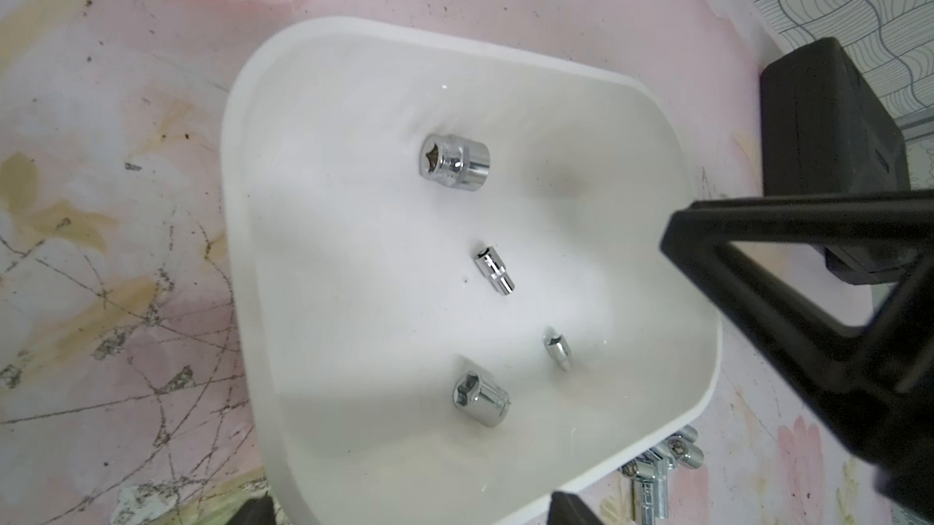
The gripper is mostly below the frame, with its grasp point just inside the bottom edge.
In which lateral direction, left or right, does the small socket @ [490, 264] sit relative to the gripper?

I'm going with right.

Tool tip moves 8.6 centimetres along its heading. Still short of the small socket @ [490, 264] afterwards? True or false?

True.

